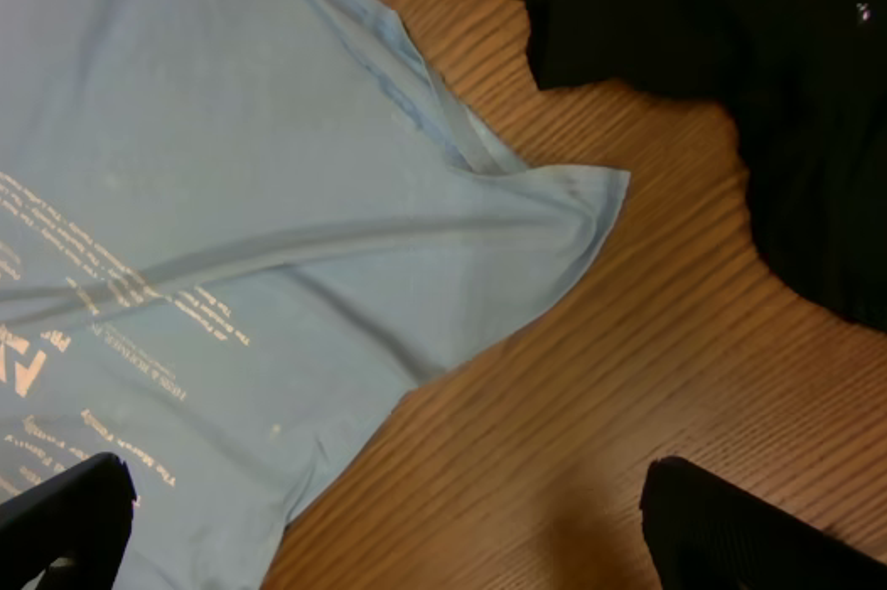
<question>Tell me if the black cloth at (805, 51) is further right than the fingers. Write 1 for yes and 0 for no.</question>
<answer>1</answer>
<question>Tell me whether the hand should shift up or down, as the wrist camera sees it, to point at the black cloth at (805, 51).</question>
<answer>In the gripper's camera frame, the direction toward the black cloth at (805, 51) is up.</answer>
<question>Estimate the distance from the camera to the black cloth at (805, 51).</question>
<answer>Measured from the camera, the black cloth at (805, 51) is 10.2 inches away.</answer>
